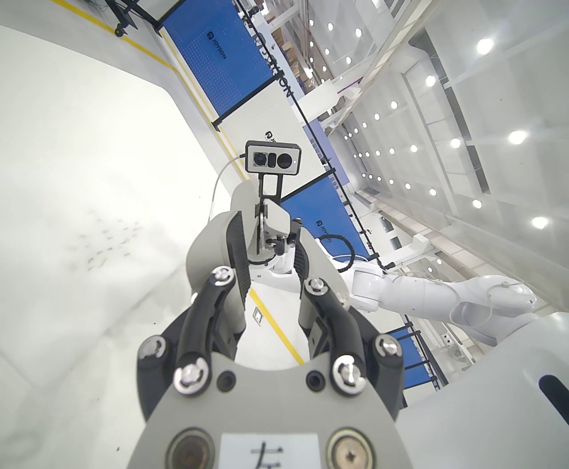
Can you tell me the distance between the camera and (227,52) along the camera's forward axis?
8.961 feet

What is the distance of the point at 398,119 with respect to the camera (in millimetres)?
7399

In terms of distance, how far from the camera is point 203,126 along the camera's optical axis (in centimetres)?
282.0

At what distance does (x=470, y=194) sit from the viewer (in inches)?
251.58

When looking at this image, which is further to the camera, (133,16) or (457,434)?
(133,16)

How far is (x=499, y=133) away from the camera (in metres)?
4.920

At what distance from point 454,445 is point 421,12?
8.770 metres

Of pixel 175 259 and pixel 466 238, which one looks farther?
pixel 466 238

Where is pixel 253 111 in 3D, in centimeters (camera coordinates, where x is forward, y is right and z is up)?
(299.4, -32.7, 176.4)

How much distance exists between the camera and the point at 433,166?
6881 millimetres

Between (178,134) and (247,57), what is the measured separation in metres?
2.994

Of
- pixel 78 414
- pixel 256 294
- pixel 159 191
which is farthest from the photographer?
pixel 256 294

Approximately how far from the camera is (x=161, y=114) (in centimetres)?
53.9

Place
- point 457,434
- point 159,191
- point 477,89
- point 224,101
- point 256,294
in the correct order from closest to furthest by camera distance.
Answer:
point 457,434, point 159,191, point 256,294, point 224,101, point 477,89

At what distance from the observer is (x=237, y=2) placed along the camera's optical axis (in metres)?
2.501

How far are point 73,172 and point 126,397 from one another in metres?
0.287

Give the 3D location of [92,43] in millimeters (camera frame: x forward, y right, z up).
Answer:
(1453, -1416, 1474)

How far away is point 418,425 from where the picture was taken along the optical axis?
0.976ft

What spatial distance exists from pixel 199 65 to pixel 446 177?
7.827 metres

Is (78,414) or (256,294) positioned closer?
(78,414)

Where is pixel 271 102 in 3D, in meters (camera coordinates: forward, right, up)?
(2.908, -0.066, 1.847)

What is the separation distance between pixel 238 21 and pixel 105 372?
3757 mm

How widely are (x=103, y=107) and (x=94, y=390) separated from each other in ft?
1.447
